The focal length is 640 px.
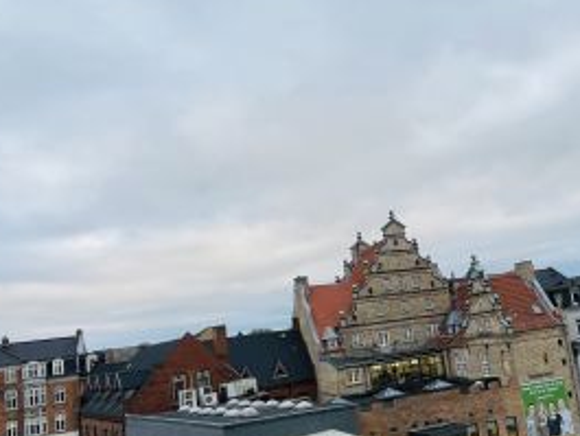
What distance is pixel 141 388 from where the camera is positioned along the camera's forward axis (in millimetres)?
40626

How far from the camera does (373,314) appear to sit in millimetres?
40901

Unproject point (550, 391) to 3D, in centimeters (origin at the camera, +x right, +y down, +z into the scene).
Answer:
(1651, 1098, 3809)

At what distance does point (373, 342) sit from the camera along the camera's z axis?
40502 mm

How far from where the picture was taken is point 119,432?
37970 millimetres

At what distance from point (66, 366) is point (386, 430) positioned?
1604 inches

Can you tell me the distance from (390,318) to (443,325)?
3746 mm

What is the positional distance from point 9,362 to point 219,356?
2624 cm

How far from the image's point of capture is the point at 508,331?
126ft

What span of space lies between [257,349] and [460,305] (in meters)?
15.4

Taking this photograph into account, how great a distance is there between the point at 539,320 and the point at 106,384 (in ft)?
101

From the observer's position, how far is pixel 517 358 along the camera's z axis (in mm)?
38189

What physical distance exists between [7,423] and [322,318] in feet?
111

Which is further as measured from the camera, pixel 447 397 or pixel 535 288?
pixel 535 288

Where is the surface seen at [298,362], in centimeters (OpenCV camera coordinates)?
(91, 1042, 4532)

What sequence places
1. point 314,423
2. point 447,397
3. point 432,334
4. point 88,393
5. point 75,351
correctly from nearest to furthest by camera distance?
point 314,423
point 447,397
point 432,334
point 88,393
point 75,351

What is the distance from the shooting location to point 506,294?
4210 centimetres

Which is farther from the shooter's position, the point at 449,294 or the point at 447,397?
the point at 449,294

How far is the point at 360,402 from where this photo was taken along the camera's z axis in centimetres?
3273

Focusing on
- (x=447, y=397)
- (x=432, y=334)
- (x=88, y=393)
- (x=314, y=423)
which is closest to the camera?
(x=314, y=423)

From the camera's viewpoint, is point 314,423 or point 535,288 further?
point 535,288

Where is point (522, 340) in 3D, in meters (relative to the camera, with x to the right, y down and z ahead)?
(14.85, 7.88, 38.65)

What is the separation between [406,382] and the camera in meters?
37.4
